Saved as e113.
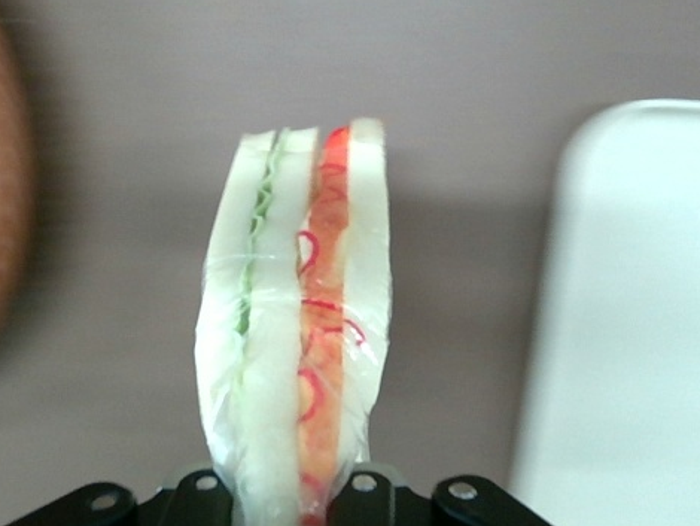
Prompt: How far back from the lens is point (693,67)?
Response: It's 10.2 inches away.

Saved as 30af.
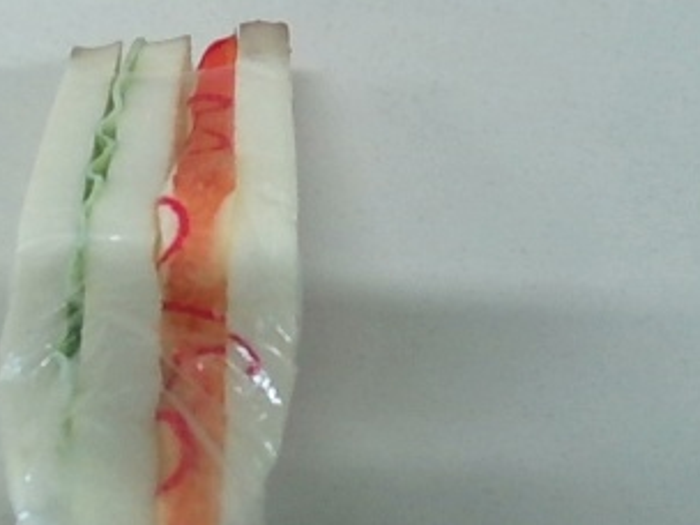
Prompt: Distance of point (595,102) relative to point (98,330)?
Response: Best guess: 6.6 inches.

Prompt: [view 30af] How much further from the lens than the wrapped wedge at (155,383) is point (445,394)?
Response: 5.1 inches more distance.

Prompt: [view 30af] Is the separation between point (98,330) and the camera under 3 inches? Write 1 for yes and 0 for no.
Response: 0

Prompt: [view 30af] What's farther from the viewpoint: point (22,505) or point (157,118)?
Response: Point (157,118) sits farther back.

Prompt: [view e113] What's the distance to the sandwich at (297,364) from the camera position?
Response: The sandwich at (297,364) sits about 4.7 inches away.

